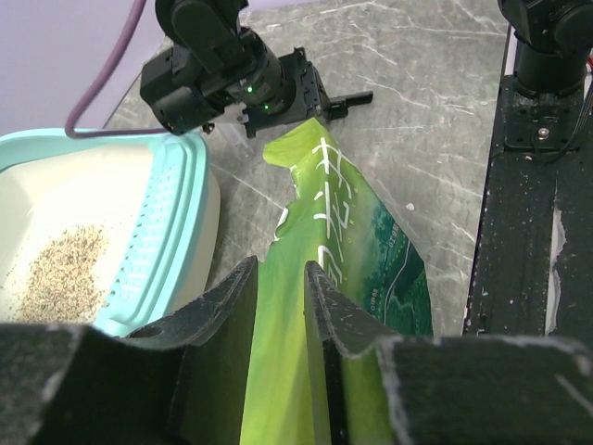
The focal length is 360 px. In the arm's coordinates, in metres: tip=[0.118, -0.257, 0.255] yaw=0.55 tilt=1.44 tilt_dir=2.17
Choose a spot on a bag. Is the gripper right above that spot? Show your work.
Bag: pixel (357, 241)
Going straight down, the gripper lands at: (375, 370)
Gap right in the picture ≈ 0.018 m, after correcting for the viewing angle (in raw pixels, the point is left of the landing spot)
Gap up in the picture ≈ 0.056 m
Picture right, in the arm's axes = (cos(yaw), sin(yaw)) = (cos(0.55), sin(0.55)) = (0.853, 0.523)
Picture up, in the arm's axes = (-sin(yaw), cos(yaw)) = (-0.523, 0.853)
Move = gap right · picture right + gap up · picture up = 0.018 · (0.853, 0.523) + 0.056 · (-0.523, 0.853) = (-0.014, 0.057) m
New position = tip + move = (0.118, -0.257) + (-0.014, 0.057) = (0.104, -0.200) m
Distance to move = √((-0.014)² + 0.057²) = 0.059 m
Lined up (within 0.02 m)? 0.059 ≥ 0.02, so no
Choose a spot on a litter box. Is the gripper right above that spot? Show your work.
Litter box: pixel (176, 222)
Going straight down, the gripper lands at: (375, 370)
Gap right in the picture ≈ -0.180 m
Gap up in the picture ≈ 0.141 m
Picture right, in the arm's axes = (cos(yaw), sin(yaw)) = (cos(0.55), sin(0.55)) = (0.853, 0.523)
Picture up, in the arm's axes = (-sin(yaw), cos(yaw)) = (-0.523, 0.853)
Move = gap right · picture right + gap up · picture up = -0.180 · (0.853, 0.523) + 0.141 · (-0.523, 0.853) = (-0.227, 0.026) m
New position = tip + move = (0.118, -0.257) + (-0.227, 0.026) = (-0.109, -0.231) m
Distance to move = √((-0.227)² + 0.026²) = 0.228 m
Lined up (within 0.02 m)? 0.228 ≥ 0.02, so no
